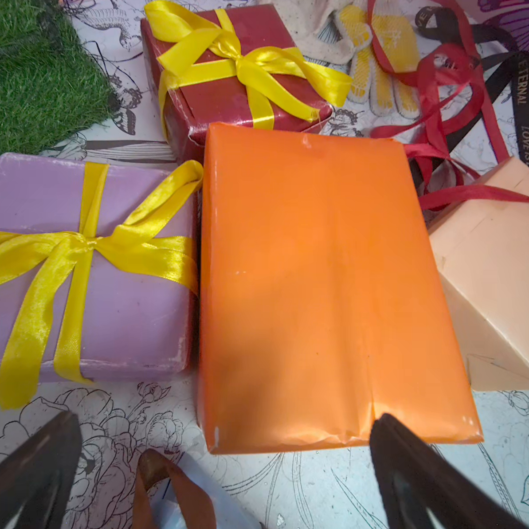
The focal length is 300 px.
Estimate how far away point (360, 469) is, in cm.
23.3
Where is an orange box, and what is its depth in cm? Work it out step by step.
Pixel: (328, 342)
Endpoints: (330, 136), (341, 446)
Size in the image = sqrt((341 - 330)**2 + (446 - 136)**2) = 310 px
True size ~ 17.0 cm
Distance from the camera = focal length * true size / size in the image = 300 * 17.0 / 310 = 16.5 cm
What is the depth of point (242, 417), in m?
0.136
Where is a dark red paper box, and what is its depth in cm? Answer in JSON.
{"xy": [201, 104], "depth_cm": 24.1}
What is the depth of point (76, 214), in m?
0.191
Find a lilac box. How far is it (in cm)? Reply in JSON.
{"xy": [139, 309], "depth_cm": 17.7}
